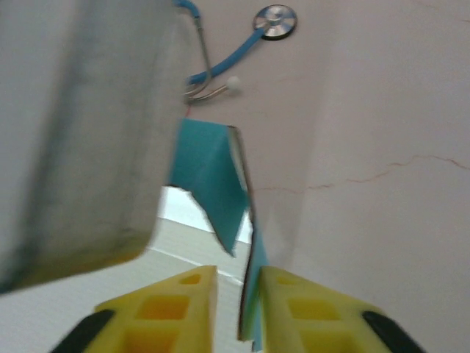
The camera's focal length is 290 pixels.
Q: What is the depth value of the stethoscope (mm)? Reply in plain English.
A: 302 millimetres from the camera.
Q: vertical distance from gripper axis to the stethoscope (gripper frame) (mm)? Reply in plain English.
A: Shift 81 millimetres up to line up.
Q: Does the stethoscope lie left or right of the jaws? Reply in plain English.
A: Right, as far as I can tell.
